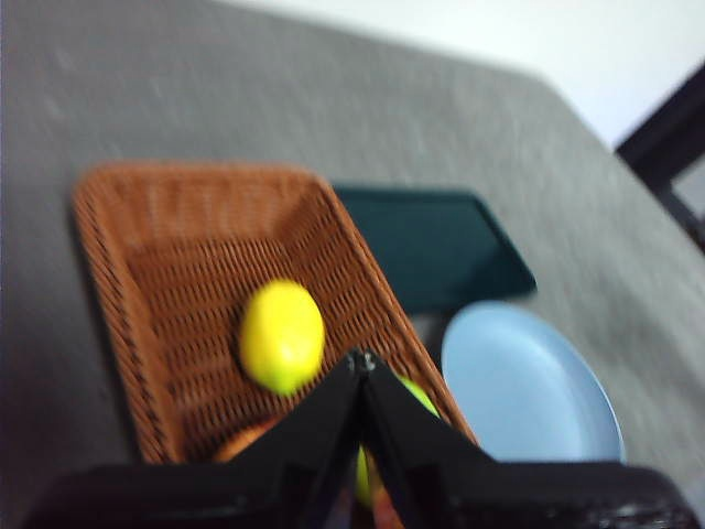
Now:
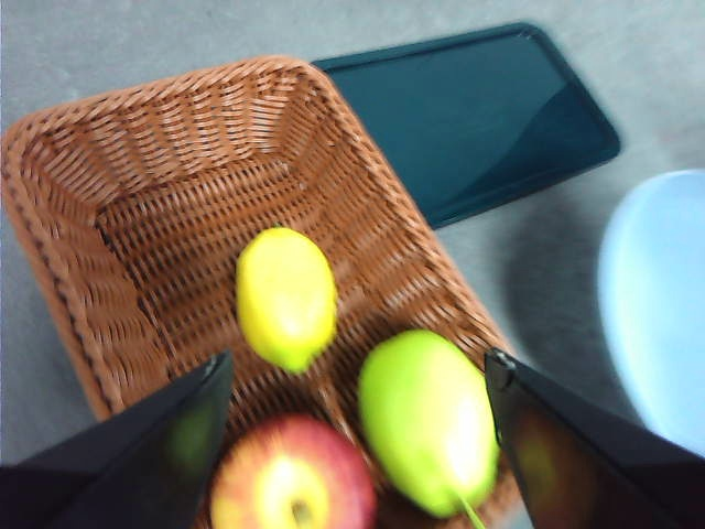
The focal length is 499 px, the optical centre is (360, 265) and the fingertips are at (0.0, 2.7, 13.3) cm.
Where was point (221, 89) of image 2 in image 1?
[252, 183]
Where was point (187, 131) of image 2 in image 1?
[217, 206]
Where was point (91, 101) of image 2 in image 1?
[156, 171]
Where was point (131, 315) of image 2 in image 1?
[149, 331]
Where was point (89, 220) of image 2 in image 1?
[126, 257]
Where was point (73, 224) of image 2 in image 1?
[120, 254]
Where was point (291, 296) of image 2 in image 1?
[293, 329]
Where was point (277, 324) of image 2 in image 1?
[278, 351]
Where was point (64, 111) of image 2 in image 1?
[136, 173]
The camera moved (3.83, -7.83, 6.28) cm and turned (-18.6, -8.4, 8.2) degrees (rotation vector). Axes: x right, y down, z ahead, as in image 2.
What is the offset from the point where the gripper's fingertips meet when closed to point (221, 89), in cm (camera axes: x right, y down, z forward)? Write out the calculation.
Match in image 1: (252, 183)
Lens distortion: small
Corrected for the turn = (252, 183) rotated by (18.6, 8.4, -8.2) degrees = (296, 18)
Disparity in x = 296 - 221 = 75 px
Pixels from centre = 296 - 360 = -64 px
Depth = (focal length * move right - pixels from centre * move ahead) / disparity = (499 * 3.83 - (-64) * 6.28) / 75 = (1911.17 - (-401.92)) / 75 = 2313.09 / 75 = 30.8 cm
Right of the camera = (x - centre x) * depth / focal length = (221 - 360) * 30.8 / 499 = -8.6 cm
Down from the camera = (y - centre y) * depth / focal length = (89 - 265) * 30.8 / 499 = -10.9 cm
Offset = (right, down, depth) - fingertips = (-8.6, -10.9, 30.8) - (0.0, 2.7, 13.3) = (-8.6, -13.6, 17.5) cm
Between the fingers? no
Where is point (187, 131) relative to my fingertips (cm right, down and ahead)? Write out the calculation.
Match in image 1: (217, 206)
Lens distortion: small
Corrected for the turn = (217, 206) rotated by (18.6, 8.4, -8.2) degrees = (265, 52)
Disparity in y = 52 - 131 = -79 px
Pixels from centre = 52 - 265 = -213 px
Depth = (focal length * move down - pixels from centre * move ahead) / disparity = (499 * (-7.83) - (-213) * 6.28) / (-79) = (-3907.17 - (-1337.64)) / (-79) = -2569.53 / (-79) = 32.5 cm
Right of the camera = (x - centre x) * depth / focal length = (187 - 360) * 32.5 / 499 = -11.3 cm
Down from the camera = (y - centre y) * depth / focal length = (131 - 265) * 32.5 / 499 = -8.7 cm
Offset = (right, down, depth) - fingertips = (-11.3, -8.7, 32.5) - (0.0, 2.7, 13.3) = (-11.3, -11.4, 19.2) cm
Between the fingers? no
